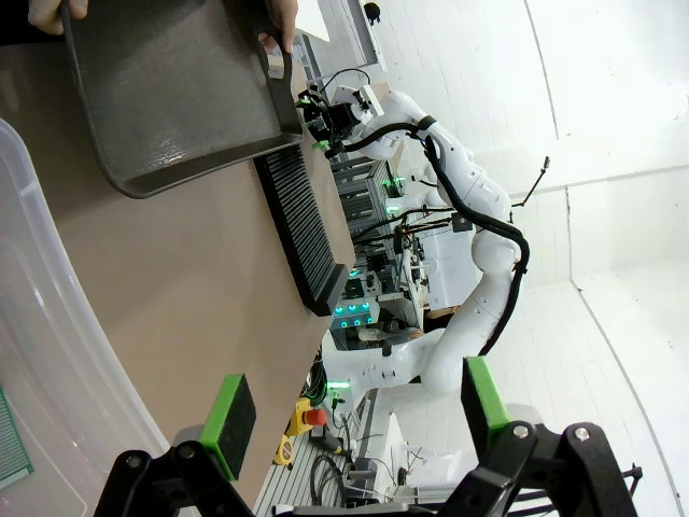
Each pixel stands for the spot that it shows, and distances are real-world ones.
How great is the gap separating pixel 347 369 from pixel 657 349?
3794 millimetres

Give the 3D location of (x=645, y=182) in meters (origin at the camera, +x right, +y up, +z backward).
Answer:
(3.762, 1.020, -3.764)

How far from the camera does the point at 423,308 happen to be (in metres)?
2.889

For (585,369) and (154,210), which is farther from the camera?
(585,369)

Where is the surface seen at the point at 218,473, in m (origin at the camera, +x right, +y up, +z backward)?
(-0.034, -0.057, -0.092)

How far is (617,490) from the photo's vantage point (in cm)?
6.7

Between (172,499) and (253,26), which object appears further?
(253,26)

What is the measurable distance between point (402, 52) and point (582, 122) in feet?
7.170

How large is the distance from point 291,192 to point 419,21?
3772 mm

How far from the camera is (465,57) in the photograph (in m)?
3.586

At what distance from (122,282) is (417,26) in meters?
4.166

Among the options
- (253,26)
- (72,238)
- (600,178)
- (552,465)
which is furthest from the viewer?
(600,178)

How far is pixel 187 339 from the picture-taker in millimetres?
412

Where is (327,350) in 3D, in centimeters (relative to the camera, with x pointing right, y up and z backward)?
(-4.5, -24.1, -107.2)

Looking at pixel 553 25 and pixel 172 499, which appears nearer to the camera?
pixel 172 499

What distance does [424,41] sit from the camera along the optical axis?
11.751 feet

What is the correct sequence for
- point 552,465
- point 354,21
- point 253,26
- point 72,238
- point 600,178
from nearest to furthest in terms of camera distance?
point 552,465
point 72,238
point 253,26
point 354,21
point 600,178

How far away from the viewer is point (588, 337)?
11.795 feet

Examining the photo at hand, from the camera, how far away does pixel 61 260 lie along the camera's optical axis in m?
0.177

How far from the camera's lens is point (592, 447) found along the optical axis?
0.083 m

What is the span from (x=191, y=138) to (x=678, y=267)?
579.0 cm

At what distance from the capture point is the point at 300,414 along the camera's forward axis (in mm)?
806

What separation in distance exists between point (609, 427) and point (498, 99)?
342.7 centimetres
